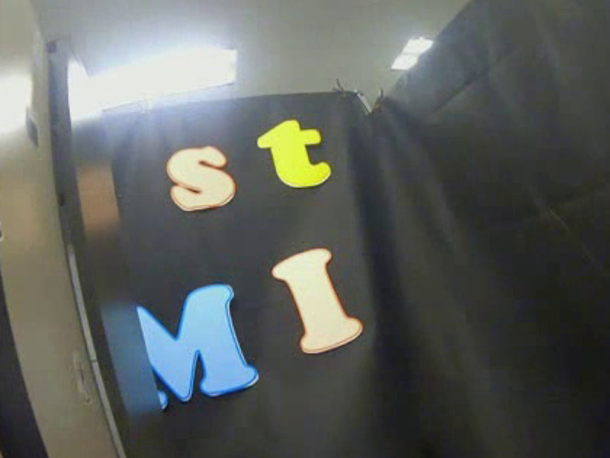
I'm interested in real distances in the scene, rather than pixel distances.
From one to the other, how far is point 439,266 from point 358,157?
20.81 inches

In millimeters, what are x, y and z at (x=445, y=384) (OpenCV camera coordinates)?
(350, 414, 1041)

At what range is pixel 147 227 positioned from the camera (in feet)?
3.973

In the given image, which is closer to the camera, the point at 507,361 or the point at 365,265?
the point at 507,361

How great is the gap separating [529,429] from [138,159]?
1.322 m

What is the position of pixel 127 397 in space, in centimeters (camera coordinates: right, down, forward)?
(-18.3, 18.7, 41.8)

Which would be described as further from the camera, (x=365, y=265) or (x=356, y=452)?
(x=365, y=265)

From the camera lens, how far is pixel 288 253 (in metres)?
1.259

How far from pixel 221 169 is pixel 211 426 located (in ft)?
2.713

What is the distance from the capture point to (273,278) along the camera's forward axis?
47.43 inches

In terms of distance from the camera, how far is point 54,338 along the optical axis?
32.5 centimetres

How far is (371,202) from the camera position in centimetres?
139.5

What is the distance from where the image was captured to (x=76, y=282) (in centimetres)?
43.1

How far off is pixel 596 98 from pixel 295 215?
889 mm

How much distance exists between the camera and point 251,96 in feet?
5.303

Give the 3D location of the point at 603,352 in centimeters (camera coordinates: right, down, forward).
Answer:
(52.2, 20.4, 66.3)

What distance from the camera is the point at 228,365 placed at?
0.995 meters

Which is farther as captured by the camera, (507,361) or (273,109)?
(273,109)

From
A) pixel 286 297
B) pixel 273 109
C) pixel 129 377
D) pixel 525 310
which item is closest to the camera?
pixel 129 377

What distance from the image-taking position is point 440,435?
1.011 metres

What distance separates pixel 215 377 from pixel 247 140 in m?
0.862

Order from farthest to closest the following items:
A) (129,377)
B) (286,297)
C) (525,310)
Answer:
(286,297), (525,310), (129,377)

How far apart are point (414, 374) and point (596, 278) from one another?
1.967 ft
